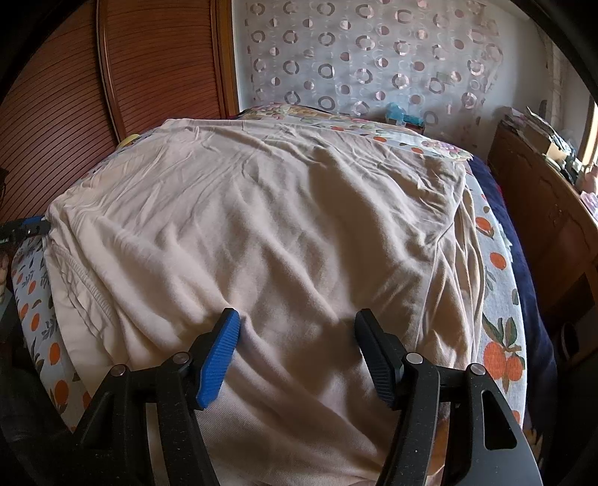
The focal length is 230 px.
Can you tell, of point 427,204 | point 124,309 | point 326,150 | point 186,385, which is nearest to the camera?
point 186,385

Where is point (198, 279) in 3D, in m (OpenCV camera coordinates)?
(-0.062, 0.015, 0.138)

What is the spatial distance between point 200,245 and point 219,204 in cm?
5.0

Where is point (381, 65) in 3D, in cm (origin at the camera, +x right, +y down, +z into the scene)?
(62.5, -140.9, 121.8)

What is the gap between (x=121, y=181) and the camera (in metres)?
0.241

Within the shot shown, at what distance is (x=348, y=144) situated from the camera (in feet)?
0.837

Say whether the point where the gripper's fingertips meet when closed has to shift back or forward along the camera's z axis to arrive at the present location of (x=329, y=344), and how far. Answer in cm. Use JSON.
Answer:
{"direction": "back", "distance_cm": 2.4}

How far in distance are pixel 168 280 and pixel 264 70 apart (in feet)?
6.958

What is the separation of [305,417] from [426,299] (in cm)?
8.1

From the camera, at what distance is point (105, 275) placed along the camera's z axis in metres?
0.134

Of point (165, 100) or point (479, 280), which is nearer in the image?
point (479, 280)

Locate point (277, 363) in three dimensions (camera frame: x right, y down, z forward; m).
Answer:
(-0.009, 0.050, 0.100)

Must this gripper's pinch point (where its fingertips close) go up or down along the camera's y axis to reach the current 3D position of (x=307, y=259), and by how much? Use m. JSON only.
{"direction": "up", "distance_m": 0.034}

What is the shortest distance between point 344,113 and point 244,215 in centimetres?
187.5

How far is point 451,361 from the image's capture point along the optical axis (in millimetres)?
81

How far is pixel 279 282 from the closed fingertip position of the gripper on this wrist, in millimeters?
24

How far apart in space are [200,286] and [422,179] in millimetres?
211

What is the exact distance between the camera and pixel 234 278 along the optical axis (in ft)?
0.458

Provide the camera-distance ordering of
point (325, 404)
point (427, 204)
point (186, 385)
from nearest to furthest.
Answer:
1. point (186, 385)
2. point (325, 404)
3. point (427, 204)

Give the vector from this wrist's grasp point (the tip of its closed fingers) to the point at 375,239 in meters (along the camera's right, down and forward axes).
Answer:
(0.047, -0.046, 0.009)

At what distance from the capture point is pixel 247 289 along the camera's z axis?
0.134 m

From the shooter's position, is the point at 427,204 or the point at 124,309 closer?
the point at 124,309

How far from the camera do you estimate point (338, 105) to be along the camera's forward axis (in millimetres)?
1586

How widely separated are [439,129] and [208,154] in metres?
1.827

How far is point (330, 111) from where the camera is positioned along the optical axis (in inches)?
64.95

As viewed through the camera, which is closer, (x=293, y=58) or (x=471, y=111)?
(x=471, y=111)

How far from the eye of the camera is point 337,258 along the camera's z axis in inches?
5.61
